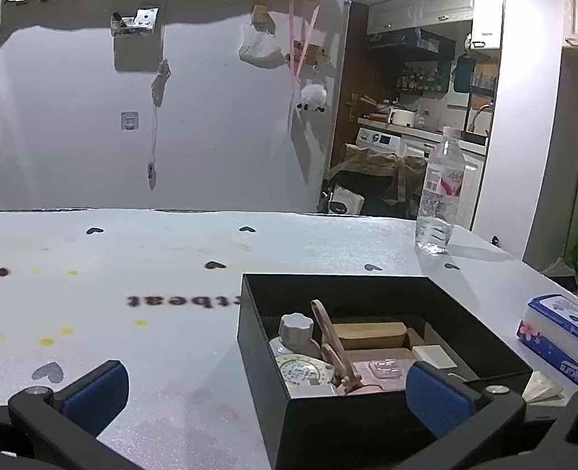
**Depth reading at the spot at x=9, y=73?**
104.0 cm

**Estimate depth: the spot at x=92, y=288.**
44.8 cm

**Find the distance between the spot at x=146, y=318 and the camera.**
40.6 cm

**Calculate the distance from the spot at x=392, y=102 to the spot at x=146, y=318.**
354.2 cm

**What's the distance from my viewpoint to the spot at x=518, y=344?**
44.5 cm

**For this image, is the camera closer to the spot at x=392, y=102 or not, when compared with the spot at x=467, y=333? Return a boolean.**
false

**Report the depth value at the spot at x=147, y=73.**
118.4 cm

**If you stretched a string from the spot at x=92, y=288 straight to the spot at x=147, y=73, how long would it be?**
94.9 cm

